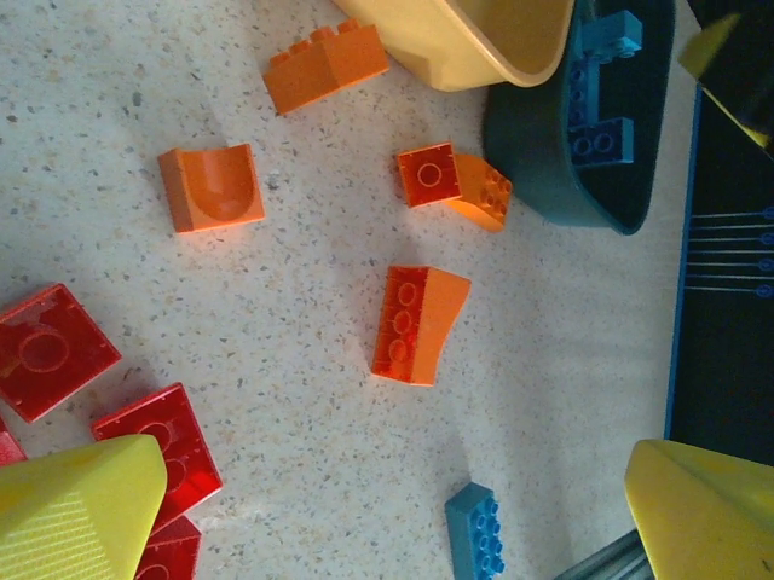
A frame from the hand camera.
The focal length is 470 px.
<question>Suppose the tall orange wedge-shaped plastic brick near (426,296) is to be moved into the red lego near (55,349)'s column of the photo. Is the needed shift toward the left?
1. yes 2. no</question>
<answer>1</answer>
<question>Reading this image like a line of Arabic text, which would you reach first, the red lego near (55,349) or the tall orange wedge-shaped plastic brick near (426,296)?
1. the tall orange wedge-shaped plastic brick 2. the red lego</question>
<answer>1</answer>
<question>Of the tall orange wedge-shaped plastic brick near (426,296) and the red lego near (55,349), is the tall orange wedge-shaped plastic brick near (426,296) the one that isn't nearer the camera?
1. no 2. yes</question>
<answer>2</answer>
<question>Would the lens need a longer focus distance for the tall orange wedge-shaped plastic brick near (426,296) than for the red lego near (55,349)?
1. yes 2. no</question>
<answer>1</answer>
